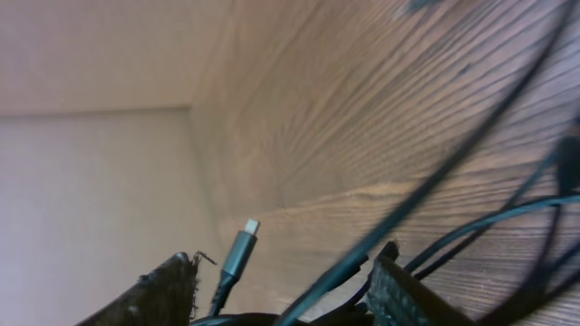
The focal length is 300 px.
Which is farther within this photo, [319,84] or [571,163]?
[319,84]

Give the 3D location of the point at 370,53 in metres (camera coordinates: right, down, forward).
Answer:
(0.078, -0.102, 0.278)

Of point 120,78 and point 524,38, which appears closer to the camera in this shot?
point 524,38

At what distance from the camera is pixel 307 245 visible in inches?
17.64

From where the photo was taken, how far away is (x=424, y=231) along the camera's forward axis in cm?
26.2

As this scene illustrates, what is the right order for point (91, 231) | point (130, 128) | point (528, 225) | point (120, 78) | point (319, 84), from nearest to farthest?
point (528, 225), point (319, 84), point (120, 78), point (91, 231), point (130, 128)

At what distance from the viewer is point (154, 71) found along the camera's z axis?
67.9 cm

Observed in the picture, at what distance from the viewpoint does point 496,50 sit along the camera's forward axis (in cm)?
18.8

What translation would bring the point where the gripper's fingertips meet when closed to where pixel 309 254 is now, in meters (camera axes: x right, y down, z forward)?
(0.034, 0.107, 0.355)

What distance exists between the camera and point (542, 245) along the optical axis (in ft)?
0.611

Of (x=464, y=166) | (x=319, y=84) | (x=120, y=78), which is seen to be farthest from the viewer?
(x=120, y=78)

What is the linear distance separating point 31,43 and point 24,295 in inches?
23.68

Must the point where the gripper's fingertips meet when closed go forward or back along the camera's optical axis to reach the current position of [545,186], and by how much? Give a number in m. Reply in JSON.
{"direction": "forward", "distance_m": 0.084}

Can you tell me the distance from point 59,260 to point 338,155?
806mm

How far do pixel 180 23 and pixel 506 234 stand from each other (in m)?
0.577

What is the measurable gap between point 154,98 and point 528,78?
0.827m

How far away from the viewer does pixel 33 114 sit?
778mm

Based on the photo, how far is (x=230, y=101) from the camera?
61.9cm

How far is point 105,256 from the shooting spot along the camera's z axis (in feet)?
2.597

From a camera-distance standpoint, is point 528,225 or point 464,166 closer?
point 528,225

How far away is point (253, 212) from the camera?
626 mm

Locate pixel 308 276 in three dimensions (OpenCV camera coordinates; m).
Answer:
(0.033, 0.182, 0.463)

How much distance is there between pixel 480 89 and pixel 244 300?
2.614ft

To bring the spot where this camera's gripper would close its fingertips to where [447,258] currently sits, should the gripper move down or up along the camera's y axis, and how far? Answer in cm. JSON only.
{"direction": "down", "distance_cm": 4.7}

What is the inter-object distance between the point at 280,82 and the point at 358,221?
0.738 ft

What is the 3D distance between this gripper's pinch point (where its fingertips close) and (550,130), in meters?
0.182

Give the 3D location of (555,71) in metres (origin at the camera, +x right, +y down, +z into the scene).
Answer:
(0.152, -0.051, 0.166)
